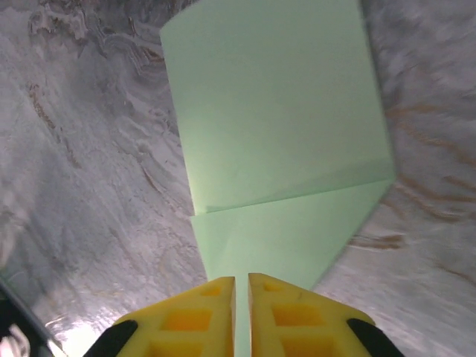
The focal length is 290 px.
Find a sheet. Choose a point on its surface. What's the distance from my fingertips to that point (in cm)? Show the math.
Where the fingertips would meet: pixel (242, 288), depth ~ 9.3 cm
Sheet: pixel (275, 111), depth ~ 14.2 cm
Forward = object depth - fingertip depth = 14.2 - 9.3 = 4.9 cm
Right of the fingertips ~ 1.7 cm
Down from the fingertips ~ -6.8 cm
Total distance = sqrt(forward**2 + right**2 + down**2) = sqrt(4.9**2 + 1.7**2 + (-6.8)**2) = 8.6 cm
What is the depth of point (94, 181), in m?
0.226
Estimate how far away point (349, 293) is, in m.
0.126
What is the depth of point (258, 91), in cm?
14.6
